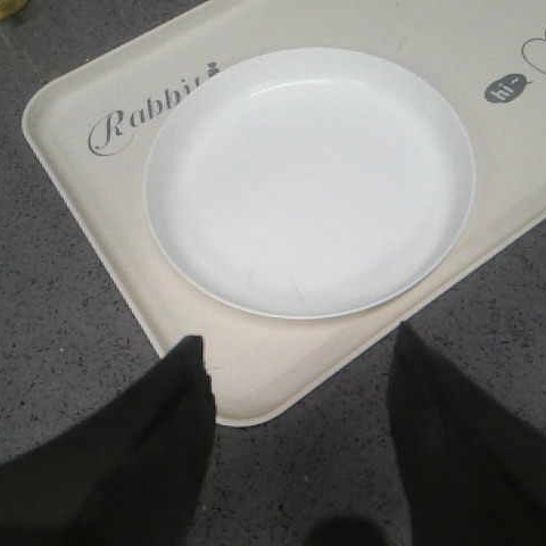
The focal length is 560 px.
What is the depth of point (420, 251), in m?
0.30
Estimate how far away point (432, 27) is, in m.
0.38
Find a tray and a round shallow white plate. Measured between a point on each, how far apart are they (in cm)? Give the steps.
Tray: pixel (511, 63), depth ≈ 36.1 cm
Round shallow white plate: pixel (311, 175), depth ≈ 33.0 cm
Gap in the image plane ≈ 14.9 cm
Depth gap = 36.1 - 33.0 = 3.1 cm
Straight-line distance = √(gap in the image plane² + depth gap²) = √(14.9² + 3.1²) = 15.2 cm
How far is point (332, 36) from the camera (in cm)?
38.6
